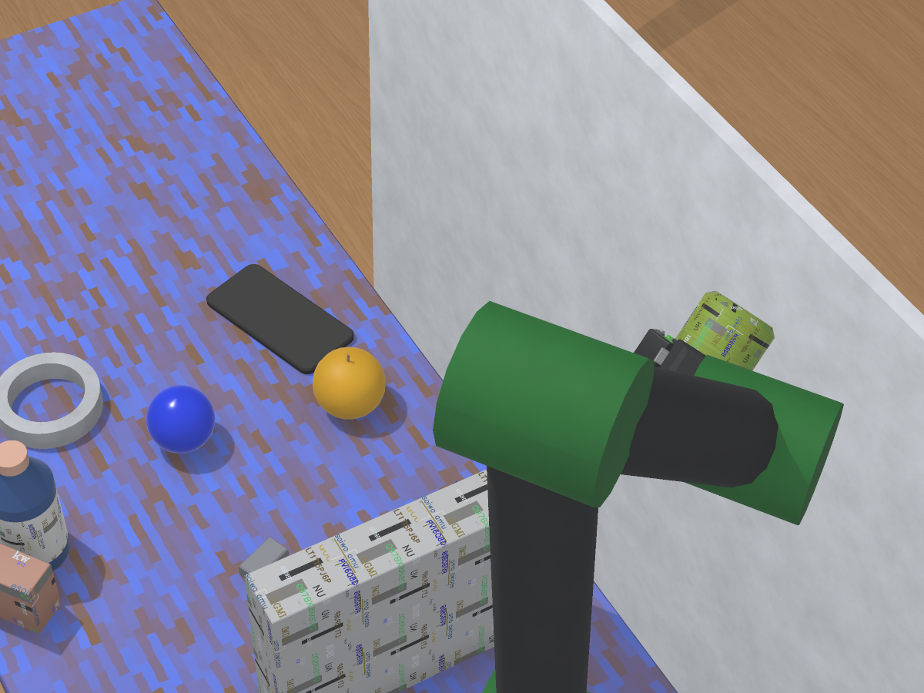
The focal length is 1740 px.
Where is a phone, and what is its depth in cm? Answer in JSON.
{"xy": [279, 318], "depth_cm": 182.0}
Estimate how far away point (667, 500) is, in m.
2.166
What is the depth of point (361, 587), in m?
1.384
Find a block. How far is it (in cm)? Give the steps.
Position in the image: (263, 557)
Endpoints: (239, 565), (281, 545)
Size in the image = √((281 - 239)² + (565 - 545)²) = 47 px
Real size ≈ 4.3 cm
Depth = focal length × real size / size in the image = 1740 × 4.3 / 47 = 159.2 cm
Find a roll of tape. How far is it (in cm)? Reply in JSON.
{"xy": [58, 427], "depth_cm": 169.7}
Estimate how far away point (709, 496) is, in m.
2.061
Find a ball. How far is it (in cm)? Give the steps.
Position in the image: (180, 419)
Endpoints: (146, 419), (215, 419)
Size in the image = 215 - 146 = 69 px
Real size ≈ 6.5 cm
Depth = focal length × real size / size in the image = 1740 × 6.5 / 69 = 163.9 cm
